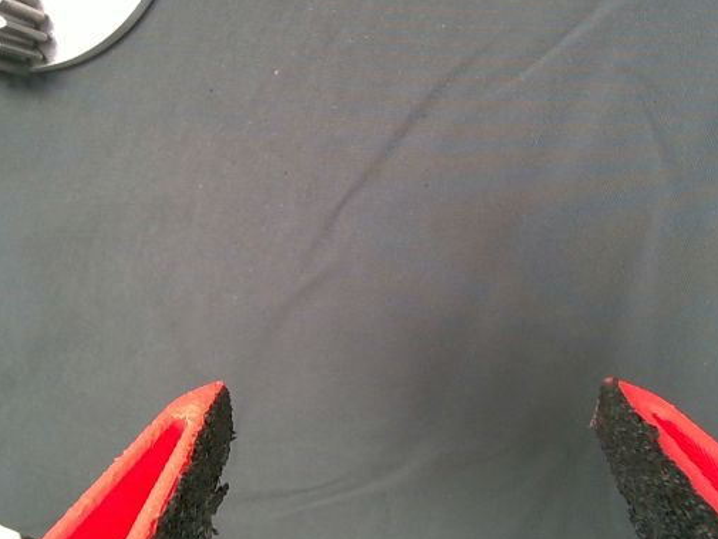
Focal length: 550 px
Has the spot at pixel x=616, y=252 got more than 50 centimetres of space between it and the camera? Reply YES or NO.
NO

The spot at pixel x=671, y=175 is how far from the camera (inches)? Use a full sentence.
The z-distance from the camera to the spot at pixel x=671, y=175 is 8.9 inches.

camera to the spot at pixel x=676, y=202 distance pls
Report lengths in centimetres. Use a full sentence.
Measured from the camera, the spot at pixel x=676, y=202 is 22.9 centimetres away.

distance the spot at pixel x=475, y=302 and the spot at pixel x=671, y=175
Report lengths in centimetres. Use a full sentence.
From the spot at pixel x=475, y=302 to the spot at pixel x=671, y=175 it is 9.8 centimetres.

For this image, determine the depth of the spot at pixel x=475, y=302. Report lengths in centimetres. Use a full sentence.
Relative to the camera, the spot at pixel x=475, y=302 sits at a depth of 24.2 centimetres.

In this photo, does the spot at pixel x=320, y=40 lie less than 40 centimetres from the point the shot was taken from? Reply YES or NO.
YES

